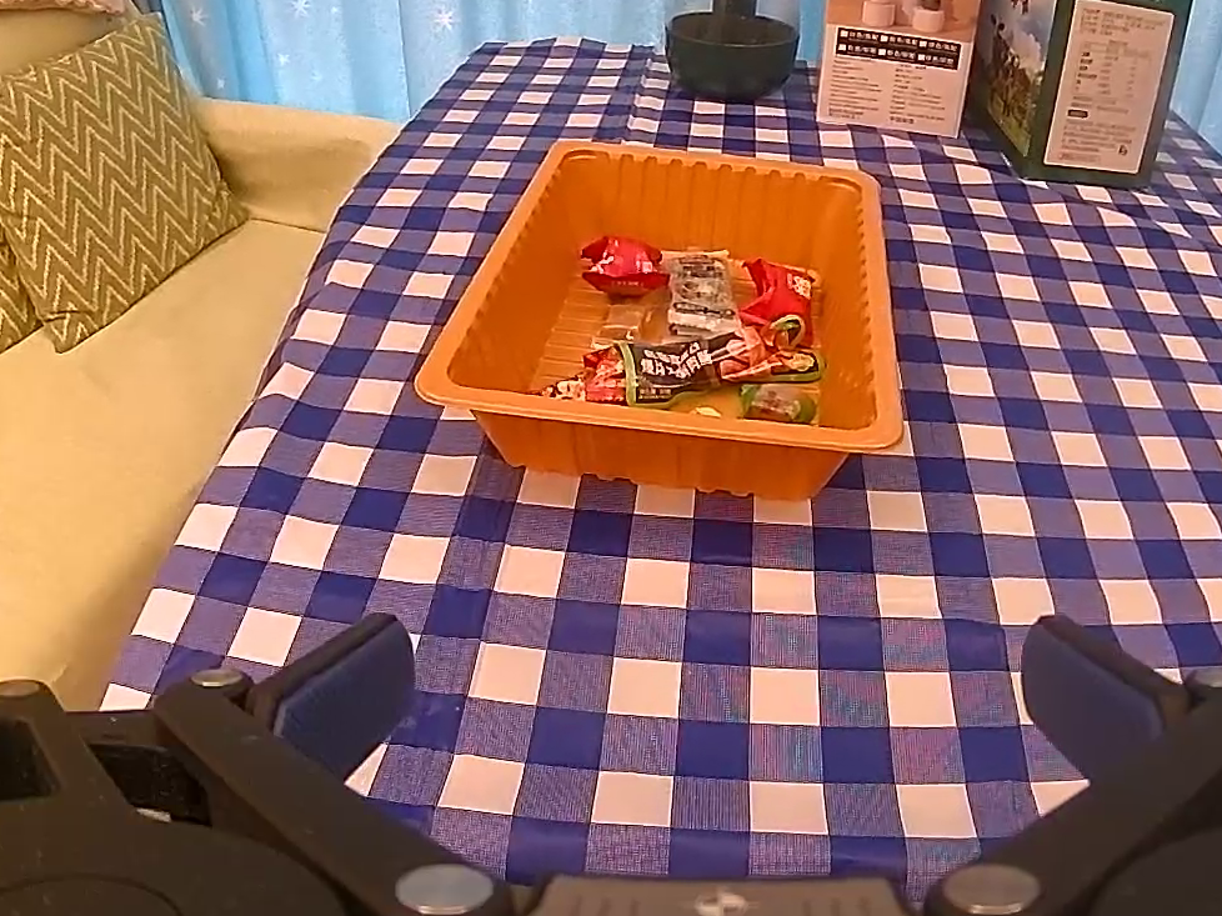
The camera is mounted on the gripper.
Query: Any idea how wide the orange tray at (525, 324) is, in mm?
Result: About 213 mm across.
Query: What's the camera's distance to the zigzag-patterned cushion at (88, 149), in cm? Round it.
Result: Around 101 cm.
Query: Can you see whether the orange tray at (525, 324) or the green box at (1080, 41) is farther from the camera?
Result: That would be the green box.
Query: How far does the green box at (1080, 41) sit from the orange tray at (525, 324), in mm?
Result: I'd say 497 mm.
